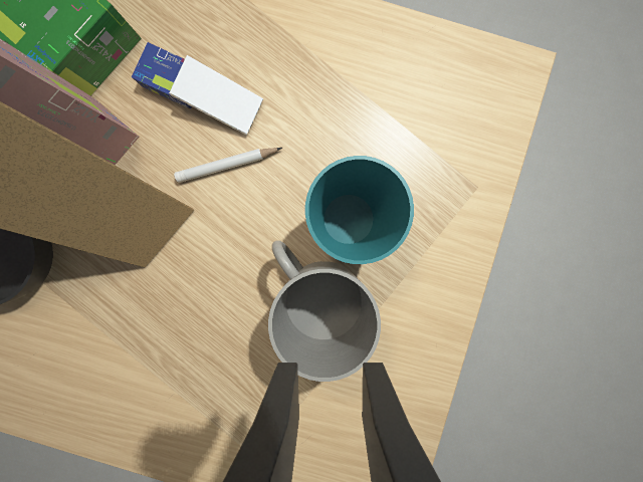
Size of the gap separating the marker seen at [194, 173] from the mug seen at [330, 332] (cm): 10.1
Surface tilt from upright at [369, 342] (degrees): 1
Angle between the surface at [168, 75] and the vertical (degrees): 90
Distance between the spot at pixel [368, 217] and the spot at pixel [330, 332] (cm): 13.5
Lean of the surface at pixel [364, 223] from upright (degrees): 90
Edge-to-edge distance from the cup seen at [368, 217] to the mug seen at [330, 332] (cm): 0.8
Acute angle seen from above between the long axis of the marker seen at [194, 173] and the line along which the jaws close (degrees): 15
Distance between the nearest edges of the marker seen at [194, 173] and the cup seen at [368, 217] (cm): 7.6
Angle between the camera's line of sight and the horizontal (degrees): 90
